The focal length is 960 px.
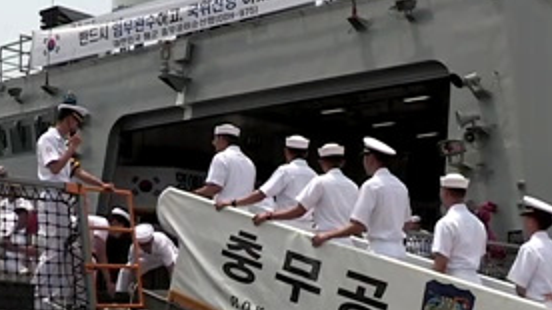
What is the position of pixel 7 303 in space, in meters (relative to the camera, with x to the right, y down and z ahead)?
(-1.43, 0.79, 5.17)

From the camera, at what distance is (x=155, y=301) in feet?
19.4

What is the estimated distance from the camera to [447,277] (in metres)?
5.07

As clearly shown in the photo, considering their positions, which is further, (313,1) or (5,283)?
(313,1)

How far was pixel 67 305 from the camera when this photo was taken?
17.6 feet

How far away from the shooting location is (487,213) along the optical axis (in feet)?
26.1

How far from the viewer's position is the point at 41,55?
11.7 metres

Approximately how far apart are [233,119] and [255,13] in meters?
1.43

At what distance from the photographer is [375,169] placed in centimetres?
560

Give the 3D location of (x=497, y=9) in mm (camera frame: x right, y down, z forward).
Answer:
(2010, -1326, 8714)

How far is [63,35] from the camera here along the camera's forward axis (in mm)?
11519

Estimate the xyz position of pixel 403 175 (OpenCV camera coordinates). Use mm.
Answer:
(1954, 307, 14716)

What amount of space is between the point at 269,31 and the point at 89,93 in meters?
2.45

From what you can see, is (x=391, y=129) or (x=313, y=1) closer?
(x=313, y=1)

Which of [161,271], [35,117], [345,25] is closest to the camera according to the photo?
[161,271]

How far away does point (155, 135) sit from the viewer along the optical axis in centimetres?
1183

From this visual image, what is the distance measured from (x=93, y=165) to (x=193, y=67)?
1773 millimetres

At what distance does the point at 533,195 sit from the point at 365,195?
11.5 feet

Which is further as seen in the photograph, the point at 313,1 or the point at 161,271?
the point at 313,1

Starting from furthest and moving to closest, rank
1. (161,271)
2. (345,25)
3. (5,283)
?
1. (345,25)
2. (161,271)
3. (5,283)

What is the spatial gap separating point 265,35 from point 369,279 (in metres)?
5.27

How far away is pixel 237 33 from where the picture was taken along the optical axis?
10.3 meters

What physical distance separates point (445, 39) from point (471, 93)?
2.03ft
